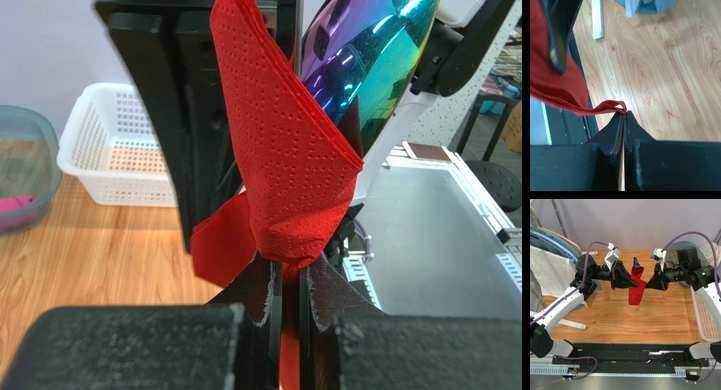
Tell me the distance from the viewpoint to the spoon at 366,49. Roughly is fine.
9 cm.
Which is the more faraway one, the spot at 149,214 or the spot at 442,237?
The spot at 442,237.
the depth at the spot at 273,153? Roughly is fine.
9 cm.
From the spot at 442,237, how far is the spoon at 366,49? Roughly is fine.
75 cm.
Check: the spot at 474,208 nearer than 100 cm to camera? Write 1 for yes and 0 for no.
1
